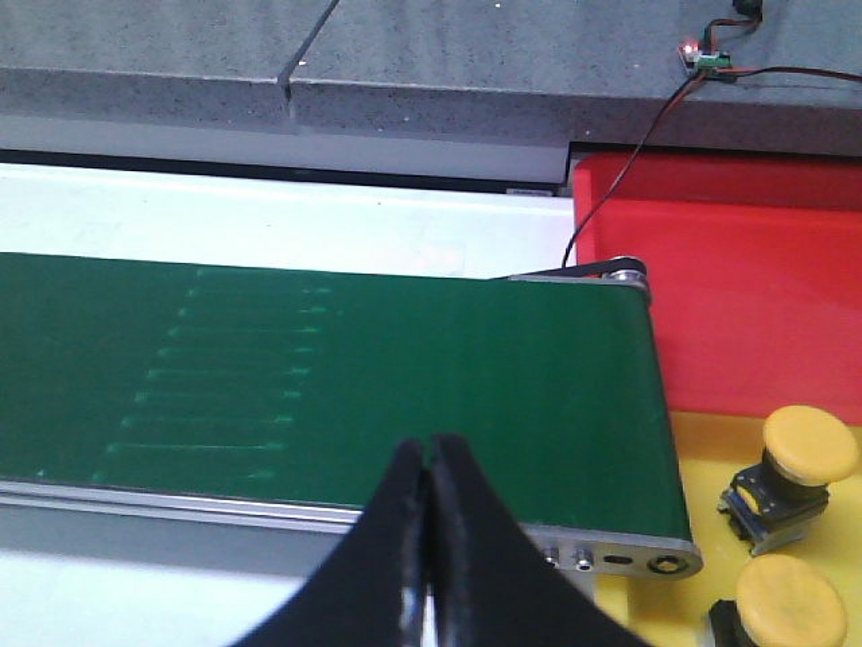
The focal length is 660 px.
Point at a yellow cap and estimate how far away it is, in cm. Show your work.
Pixel: (788, 605)
Edges: (736, 600), (841, 600)
Apparent size = 841 - 736 = 105 px
True size ≈ 3.7 cm
Depth = focal length × true size / apparent size = 660 × 3.7 / 105 = 23.3 cm
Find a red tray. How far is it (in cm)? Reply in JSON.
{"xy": [749, 241], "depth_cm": 50.3}
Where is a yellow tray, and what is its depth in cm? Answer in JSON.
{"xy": [717, 445], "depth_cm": 36.7}
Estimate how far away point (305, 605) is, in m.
0.068
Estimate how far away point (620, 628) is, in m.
0.064
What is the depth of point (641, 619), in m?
0.311
